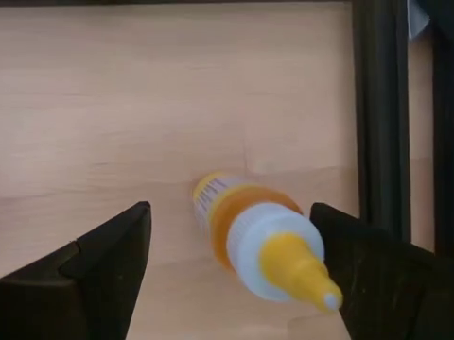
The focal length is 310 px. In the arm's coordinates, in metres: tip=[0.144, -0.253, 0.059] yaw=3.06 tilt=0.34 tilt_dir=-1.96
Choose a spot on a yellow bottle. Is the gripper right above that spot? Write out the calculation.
Yellow bottle: at (259, 237)
Spot straight below the gripper: (236, 222)
Offset right in the image ≈ 0.002 m
Offset up in the image ≈ 0.001 m
Image right, in the arm's axes = (cos(yaw), sin(yaw)) = (cos(3.06), sin(3.06)) = (-0.997, 0.082)
Image up, in the arm's axes = (-sin(yaw), cos(yaw)) = (-0.082, -0.997)
Move = offset right × image right + offset up × image up = 0.002 × (-0.997, 0.082) + 0.001 × (-0.082, -0.997) = (-0.002, -0.001) m
Goal = tip + move = (0.144, -0.253) + (-0.002, -0.001) = (0.142, -0.254) m
Length of the move = √((-0.002)² + (-0.001)²) = 0.002 m
Lined up (within 0.02 m)? 0.002 < 0.02, so yes
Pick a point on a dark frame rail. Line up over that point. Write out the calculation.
Dark frame rail: at (377, 124)
Spot straight below the gripper: (236, 222)
Offset right in the image ≈ 0.099 m
Offset up in the image ≈ 0.044 m
Image right, in the arm's axes = (cos(yaw), sin(yaw)) = (cos(3.06), sin(3.06)) = (-0.997, 0.082)
Image up, in the arm's axes = (-sin(yaw), cos(yaw)) = (-0.082, -0.997)
Move = offset right × image right + offset up × image up = 0.099 × (-0.997, 0.082) + 0.044 × (-0.082, -0.997) = (-0.102, -0.036) m
Goal = tip + move = (0.144, -0.253) + (-0.102, -0.036) = (0.042, -0.289) m
Length of the move = √((-0.102)² + (-0.036)²) = 0.108 m
Already lined up (within 0.02 m)? 0.108 ≥ 0.02, so no
